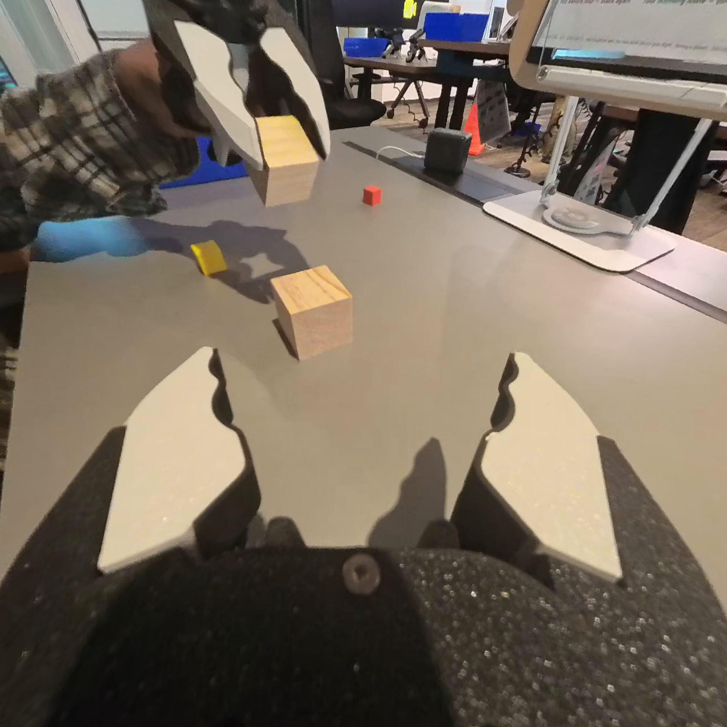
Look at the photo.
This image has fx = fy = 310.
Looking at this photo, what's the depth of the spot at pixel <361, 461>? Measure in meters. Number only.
0.201

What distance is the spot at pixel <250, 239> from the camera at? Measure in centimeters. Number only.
39.7

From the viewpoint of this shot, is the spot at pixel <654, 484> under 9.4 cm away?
No

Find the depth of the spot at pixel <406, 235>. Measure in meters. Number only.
0.416

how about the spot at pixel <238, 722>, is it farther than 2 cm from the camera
Yes

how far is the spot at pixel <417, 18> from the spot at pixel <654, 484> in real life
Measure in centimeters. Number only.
526.4

